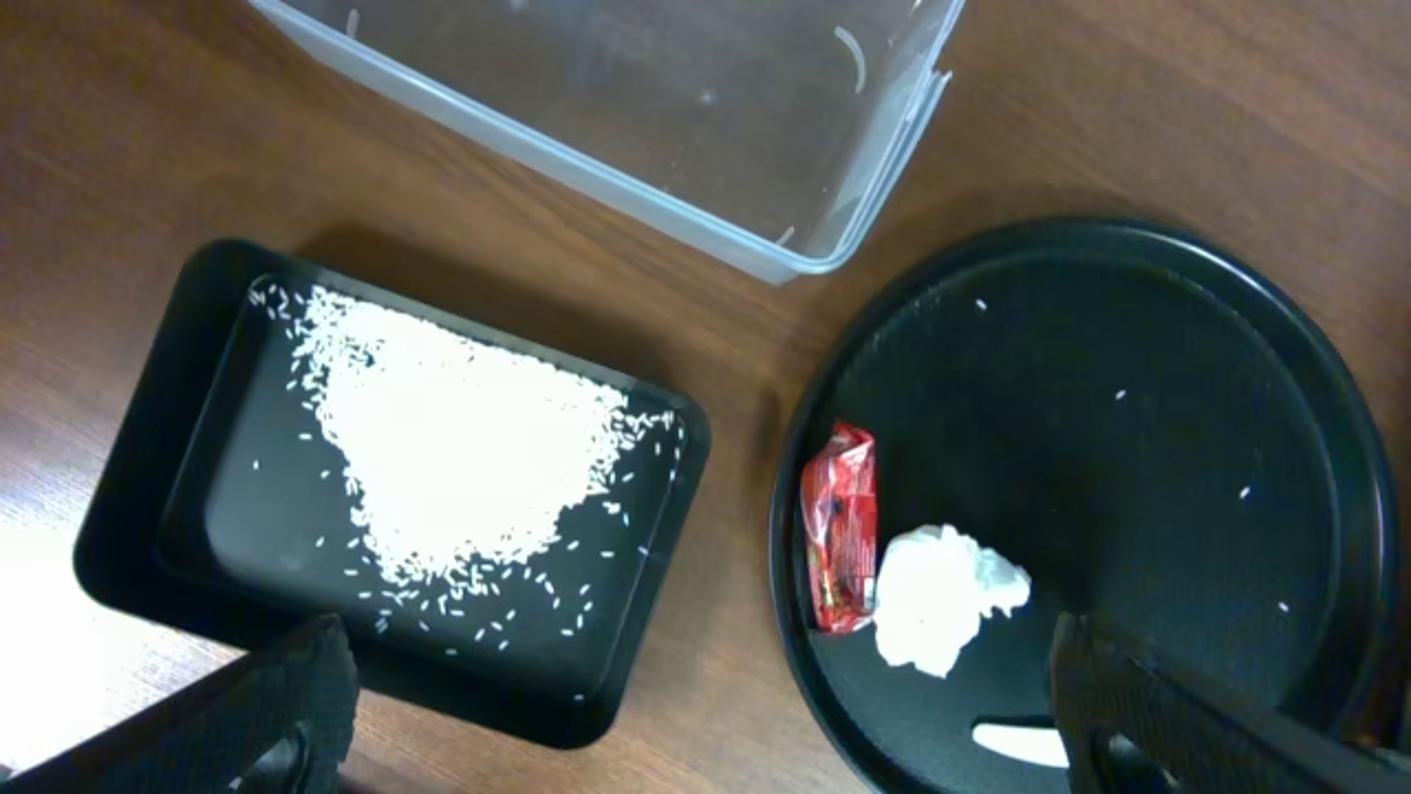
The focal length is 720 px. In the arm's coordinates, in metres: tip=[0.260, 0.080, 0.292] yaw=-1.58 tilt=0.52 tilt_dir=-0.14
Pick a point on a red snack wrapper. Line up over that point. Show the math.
Red snack wrapper: at (841, 473)
Where the gripper would land: (663, 489)
Error right in the image ≈ 0.094 m
Error up in the image ≈ 0.010 m
Image right, in the arm's axes = (cos(yaw), sin(yaw)) = (cos(-1.58), sin(-1.58)) = (-0.009, -1.000)
Image up, in the arm's axes = (-sin(yaw), cos(yaw)) = (1.000, -0.009)
Move = error right × image right + error up × image up = 0.094 × (-0.009, -1.000) + 0.010 × (1.000, -0.009) = (0.009, -0.094) m
New position = tip + move = (0.260, 0.080) + (0.009, -0.094) = (0.269, -0.014) m
Distance to move = √(0.009² + (-0.094)²) = 0.094 m
Already lined up (within 0.02 m)? 0.094 ≥ 0.02, so no
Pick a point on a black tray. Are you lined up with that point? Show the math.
Black tray: at (203, 559)
Where the gripper would land: (663, 489)
Error right in the image ≈ -0.241 m
Error up in the image ≈ -0.039 m
Image right, in the arm's axes = (cos(yaw), sin(yaw)) = (cos(-1.58), sin(-1.58)) = (-0.009, -1.000)
Image up, in the arm's axes = (-sin(yaw), cos(yaw)) = (1.000, -0.009)
Move = error right × image right + error up × image up = -0.241 × (-0.009, -1.000) + (-0.039) × (1.000, -0.009) = (-0.037, 0.241) m
New position = tip + move = (0.260, 0.080) + (-0.037, 0.241) = (0.223, 0.321) m
Distance to move = √((-0.037)² + 0.241²) = 0.244 m
Lined up (within 0.02 m)? 0.244 ≥ 0.02, so no
